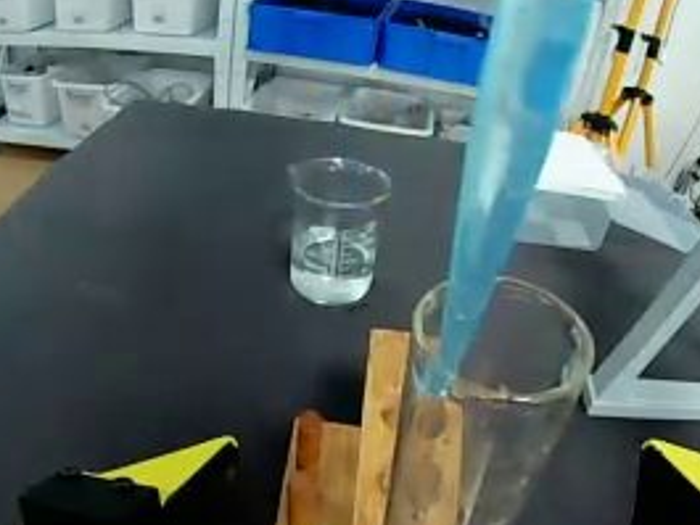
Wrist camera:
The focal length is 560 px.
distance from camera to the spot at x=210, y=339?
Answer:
34.2 cm.
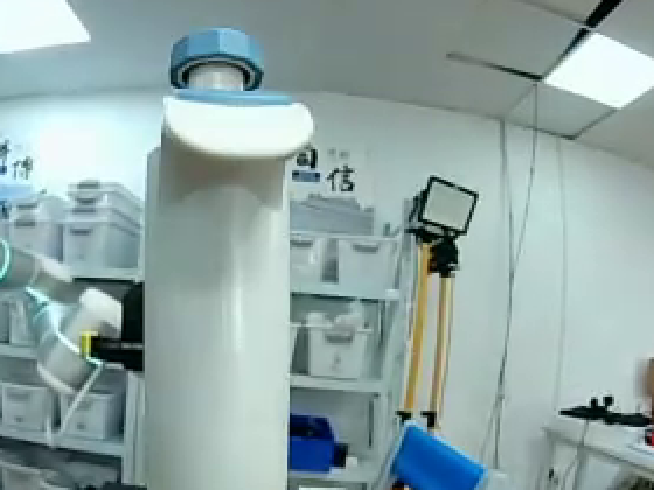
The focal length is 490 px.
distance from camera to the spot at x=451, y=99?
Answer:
294.7 cm.
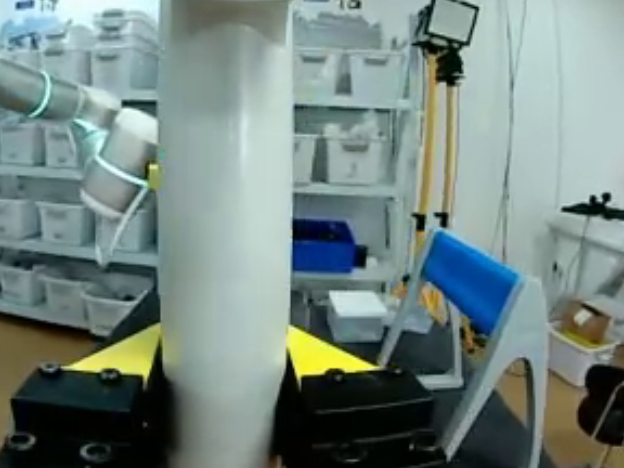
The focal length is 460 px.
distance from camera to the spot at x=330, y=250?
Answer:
215.8 cm.
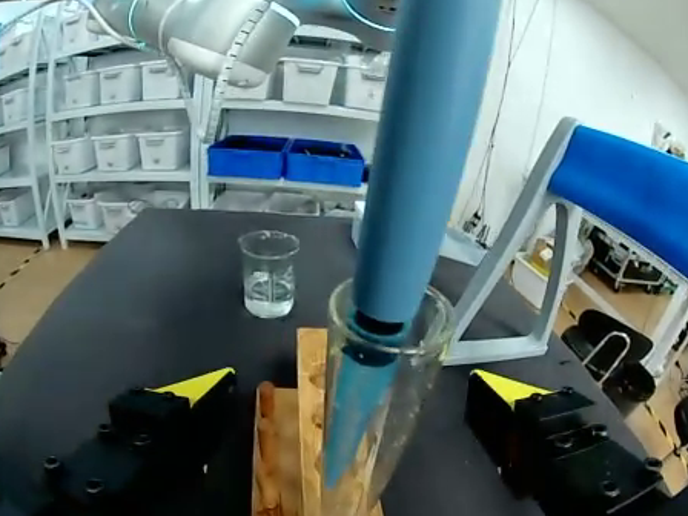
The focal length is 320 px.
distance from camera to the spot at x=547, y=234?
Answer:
274.3 cm.
